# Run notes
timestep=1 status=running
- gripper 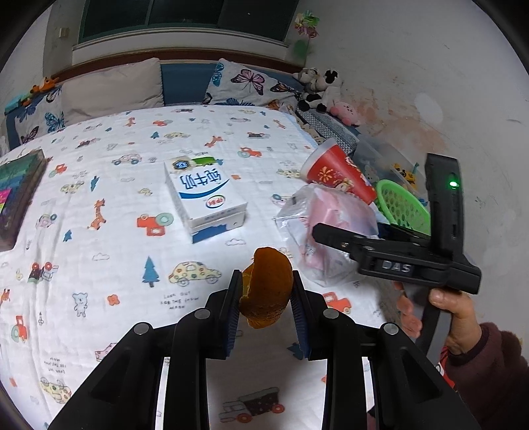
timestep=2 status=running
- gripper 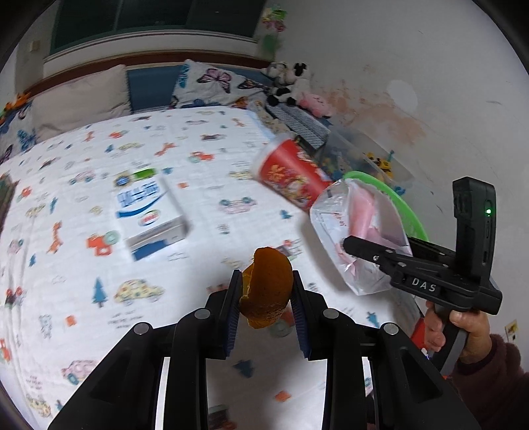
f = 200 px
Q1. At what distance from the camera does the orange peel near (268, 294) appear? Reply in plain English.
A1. That's 98 mm.

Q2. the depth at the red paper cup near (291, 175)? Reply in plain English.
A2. I'd say 271 mm.

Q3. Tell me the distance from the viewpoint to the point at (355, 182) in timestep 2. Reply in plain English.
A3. It's roughly 222 mm from the lens.

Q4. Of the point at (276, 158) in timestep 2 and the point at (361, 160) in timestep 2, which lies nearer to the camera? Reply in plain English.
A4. The point at (276, 158) in timestep 2 is closest.

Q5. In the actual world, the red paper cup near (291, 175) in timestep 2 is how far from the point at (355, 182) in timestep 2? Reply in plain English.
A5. approx 88 mm

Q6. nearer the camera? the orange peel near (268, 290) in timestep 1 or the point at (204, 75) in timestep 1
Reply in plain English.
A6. The orange peel near (268, 290) in timestep 1 is the nearer one.

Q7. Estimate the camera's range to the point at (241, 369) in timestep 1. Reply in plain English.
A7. Its depth is about 143 mm.

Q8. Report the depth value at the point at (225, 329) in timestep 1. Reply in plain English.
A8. 70 mm.

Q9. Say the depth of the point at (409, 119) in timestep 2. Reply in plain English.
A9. 732 mm from the camera.

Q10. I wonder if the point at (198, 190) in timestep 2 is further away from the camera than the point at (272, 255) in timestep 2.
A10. Yep

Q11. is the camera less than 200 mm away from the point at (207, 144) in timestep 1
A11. Nope

